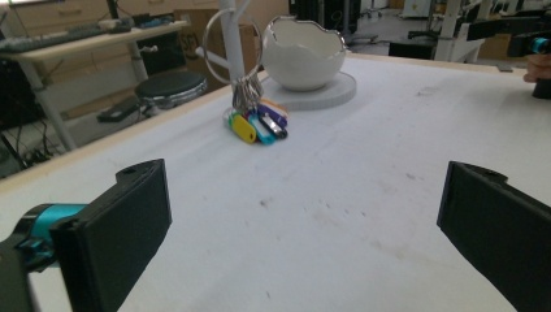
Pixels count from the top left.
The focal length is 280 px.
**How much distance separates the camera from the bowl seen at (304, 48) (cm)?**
about 39.5 cm

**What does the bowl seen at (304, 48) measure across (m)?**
about 0.119 m

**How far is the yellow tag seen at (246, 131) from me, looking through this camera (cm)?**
about 35.6 cm

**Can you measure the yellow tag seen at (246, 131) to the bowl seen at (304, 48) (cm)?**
about 14.8 cm

